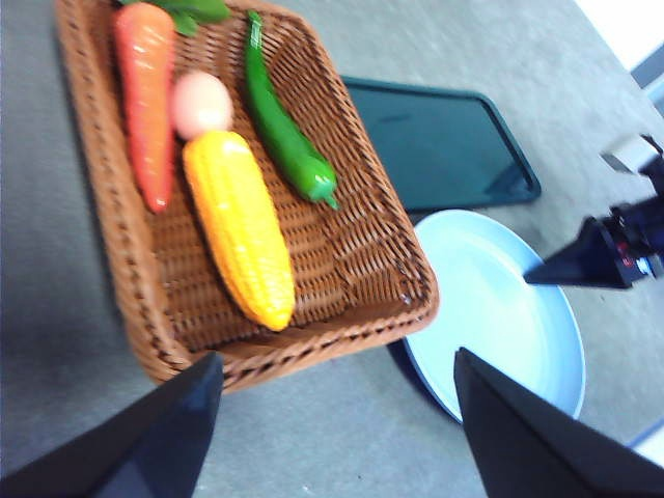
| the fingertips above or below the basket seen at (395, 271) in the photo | below |
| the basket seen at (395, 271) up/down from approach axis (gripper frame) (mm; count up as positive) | -61 |
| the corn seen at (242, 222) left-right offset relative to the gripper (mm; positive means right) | -60 |
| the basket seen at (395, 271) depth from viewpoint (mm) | 337 |
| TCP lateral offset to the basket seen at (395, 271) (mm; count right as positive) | 39 |
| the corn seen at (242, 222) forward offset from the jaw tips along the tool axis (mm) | 168 |
